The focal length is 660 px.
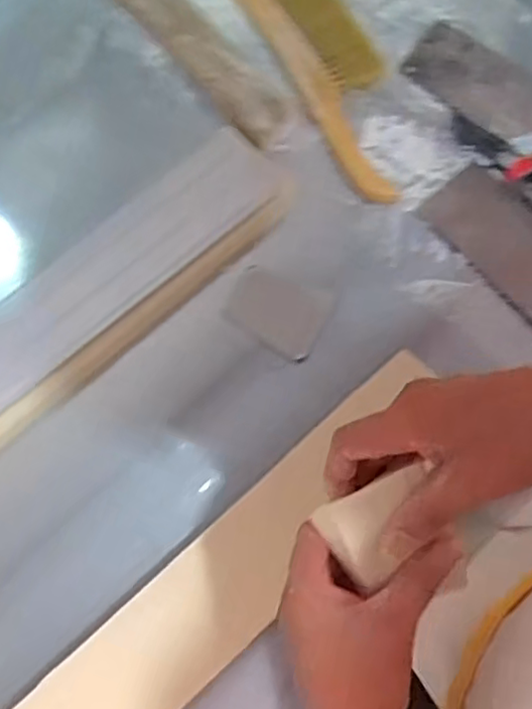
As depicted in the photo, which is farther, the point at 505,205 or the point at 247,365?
the point at 505,205

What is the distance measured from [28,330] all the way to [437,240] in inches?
17.98

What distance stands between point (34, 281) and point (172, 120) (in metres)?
0.24

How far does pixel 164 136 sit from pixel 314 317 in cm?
26.5

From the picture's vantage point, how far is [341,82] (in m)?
0.76

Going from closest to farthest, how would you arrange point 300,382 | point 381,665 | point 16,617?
point 381,665 < point 16,617 < point 300,382

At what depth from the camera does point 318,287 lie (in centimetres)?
71.0

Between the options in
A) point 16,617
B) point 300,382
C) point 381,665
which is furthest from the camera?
point 300,382

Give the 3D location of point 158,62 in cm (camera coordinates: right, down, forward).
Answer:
(-12.2, -32.8, 77.0)

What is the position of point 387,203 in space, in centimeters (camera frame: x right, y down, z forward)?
(13.0, -16.1, 73.7)

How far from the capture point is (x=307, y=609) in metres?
0.38

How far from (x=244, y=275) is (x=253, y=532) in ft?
0.86

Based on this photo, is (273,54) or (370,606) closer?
(370,606)

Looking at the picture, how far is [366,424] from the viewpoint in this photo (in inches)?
15.46

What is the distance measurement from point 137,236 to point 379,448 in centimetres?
40.4

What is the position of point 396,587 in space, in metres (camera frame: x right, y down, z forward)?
(0.078, 0.140, 0.389)

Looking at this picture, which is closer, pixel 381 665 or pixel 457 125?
pixel 381 665

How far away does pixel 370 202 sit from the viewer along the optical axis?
2.426 ft

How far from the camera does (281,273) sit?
70.7 centimetres

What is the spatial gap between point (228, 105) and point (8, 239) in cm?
28.5

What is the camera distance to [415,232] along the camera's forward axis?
2.416ft

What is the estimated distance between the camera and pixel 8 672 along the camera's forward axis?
574mm

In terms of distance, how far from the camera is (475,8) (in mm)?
826
